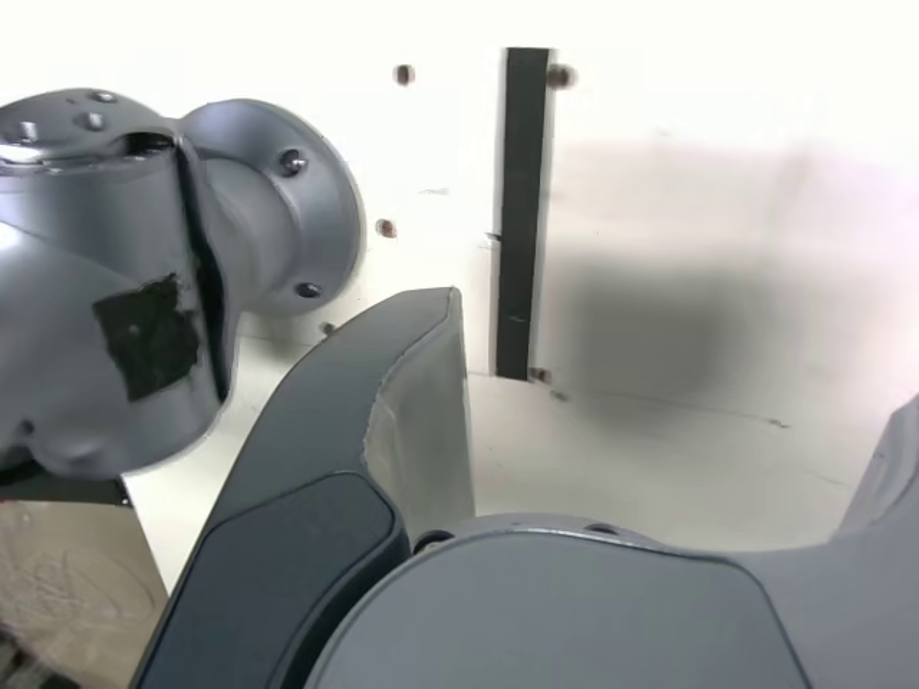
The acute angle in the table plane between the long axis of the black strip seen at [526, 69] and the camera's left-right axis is 90 deg.
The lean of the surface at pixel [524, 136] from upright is 89 deg.
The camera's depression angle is 57 deg.
